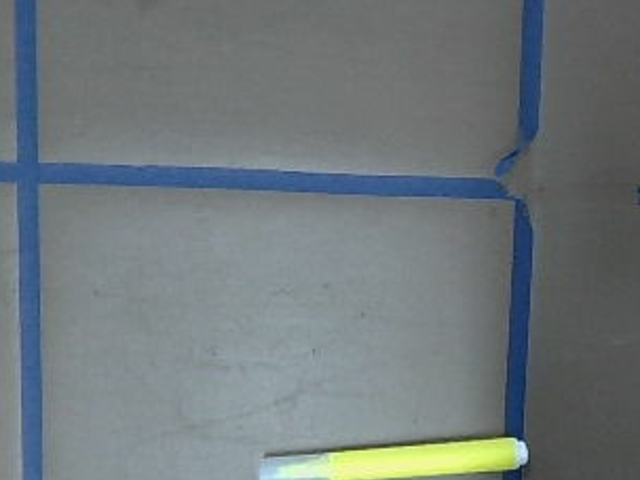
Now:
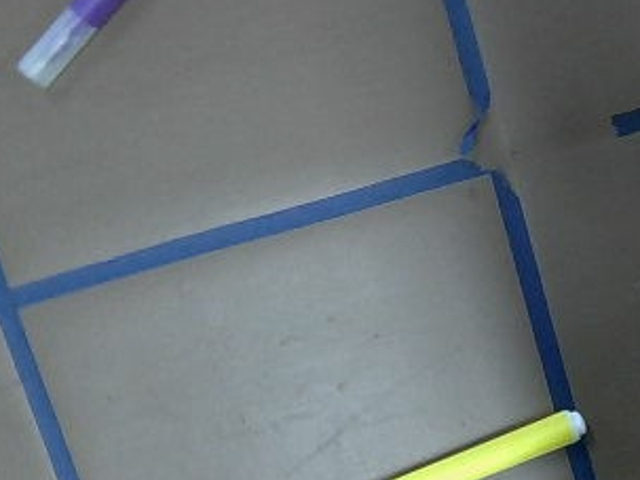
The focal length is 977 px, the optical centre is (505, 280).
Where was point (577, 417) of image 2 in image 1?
[522, 447]
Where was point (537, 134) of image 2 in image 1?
[567, 178]
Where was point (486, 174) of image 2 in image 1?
[511, 200]
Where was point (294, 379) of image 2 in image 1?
[273, 330]
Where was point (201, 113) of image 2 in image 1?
[270, 61]
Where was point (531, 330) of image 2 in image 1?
[504, 354]
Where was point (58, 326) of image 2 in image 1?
[70, 211]
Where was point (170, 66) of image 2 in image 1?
[256, 10]
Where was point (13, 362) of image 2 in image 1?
[17, 232]
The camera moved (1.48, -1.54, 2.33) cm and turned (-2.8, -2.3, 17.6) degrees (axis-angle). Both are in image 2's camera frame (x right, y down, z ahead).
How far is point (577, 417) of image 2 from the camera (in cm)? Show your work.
Same point in image 1: (522, 447)
Lens distortion: small
With the camera's turn undone = (522, 447) rotated by (2.8, 2.3, -17.6) degrees = (603, 380)
Shift in y = 380 - 417 = -37 px
Pixels from centre = 380 - 280 = 100 px
Depth = (focal length * move down - pixels from centre * move ahead) / shift = (977 * (-1.54) - 100 * 2.33) / (-37) = (-1504.58 - 233) / (-37) = -1737.58 / (-37) = 47.0 cm
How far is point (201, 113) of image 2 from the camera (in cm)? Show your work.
Same point in image 1: (270, 61)
Lens distortion: small
With the camera's turn undone = (270, 61) rotated by (2.8, 2.3, -17.6) degrees = (246, 89)
Shift in x = 246 - 201 = 45 px
Pixels from centre = 246 - 505 = -259 px
Depth = (focal length * move right - pixels from centre * move ahead) / shift = (977 * 1.48 - (-259) * 2.33) / 45 = (1445.96 - (-603.47)) / 45 = 2049.43 / 45 = 45.5 cm
